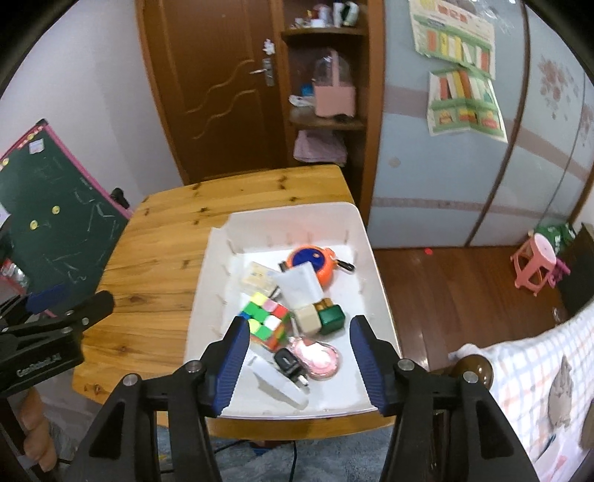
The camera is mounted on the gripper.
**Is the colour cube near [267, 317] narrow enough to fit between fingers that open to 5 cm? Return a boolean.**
false

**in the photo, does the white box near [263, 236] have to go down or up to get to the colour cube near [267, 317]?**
down

